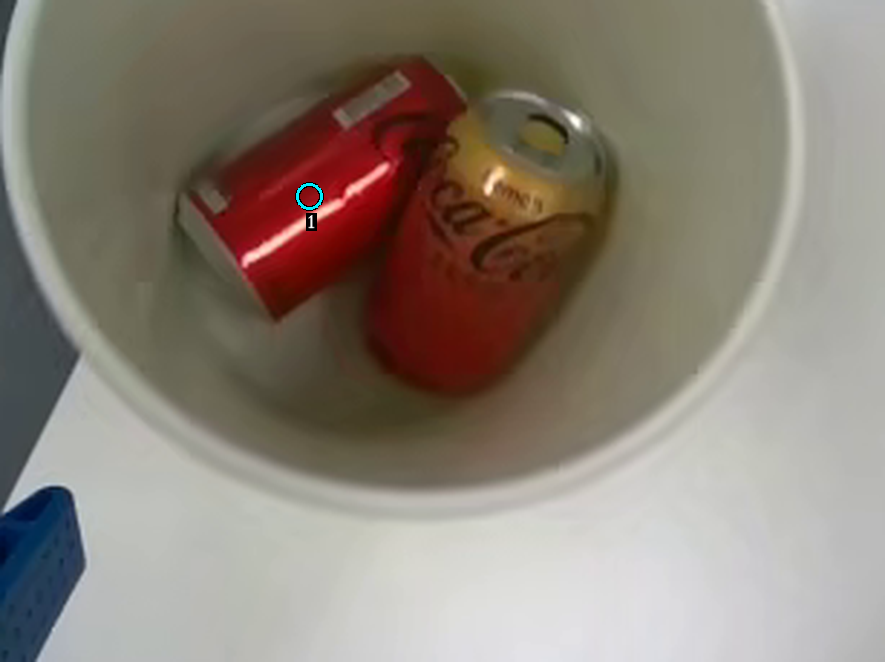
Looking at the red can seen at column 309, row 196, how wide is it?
Roughly 61 mm
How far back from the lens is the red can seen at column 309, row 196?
Roughly 435 mm
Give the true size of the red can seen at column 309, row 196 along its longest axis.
Roughly 116 mm
